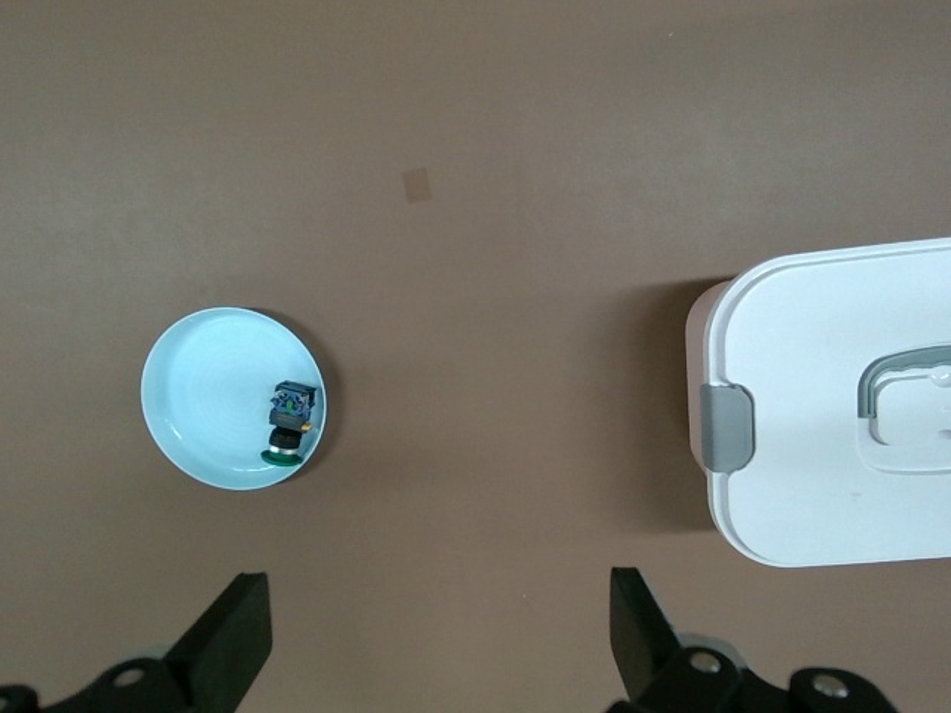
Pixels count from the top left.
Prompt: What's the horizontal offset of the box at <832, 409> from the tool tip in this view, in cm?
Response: 26.2 centimeters right

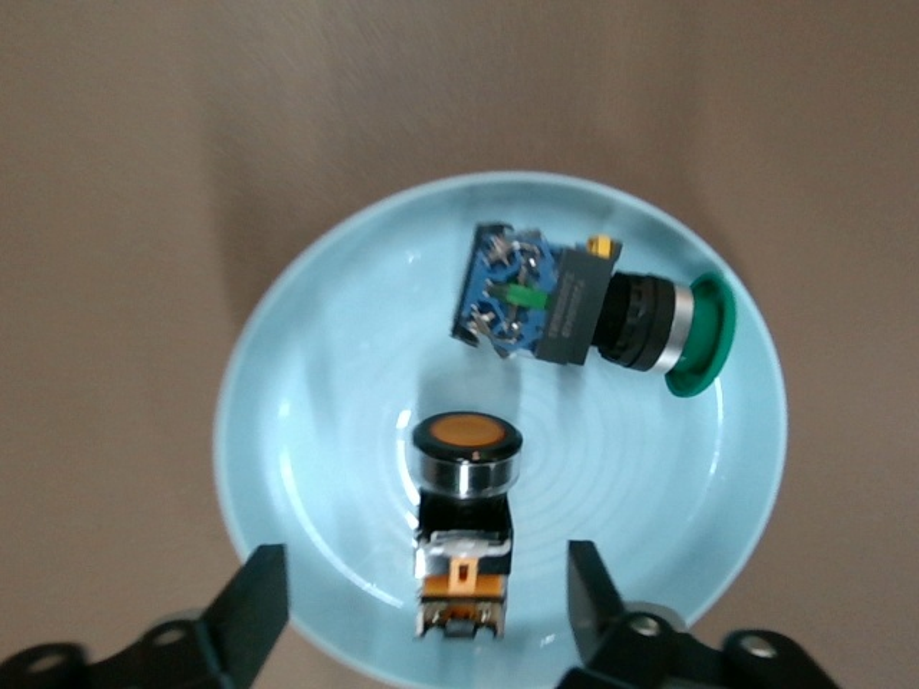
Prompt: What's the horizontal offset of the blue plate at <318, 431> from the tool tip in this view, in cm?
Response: 4.0 centimeters left

